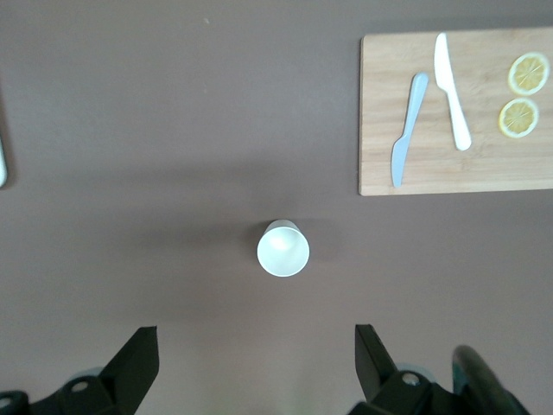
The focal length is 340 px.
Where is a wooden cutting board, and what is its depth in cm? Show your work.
Position in the image: (484, 165)
Edges: (452, 31), (458, 192)
Size in the image = √((458 − 452)² + (192 − 31)²) = 161 px
Actual size ≈ 24.4 cm
Depth = focal length × actual size ÷ size in the image = 340 × 24.4 ÷ 161 = 51.5 cm
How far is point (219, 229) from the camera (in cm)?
56.6
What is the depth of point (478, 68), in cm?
50.3
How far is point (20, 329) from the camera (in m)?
0.60
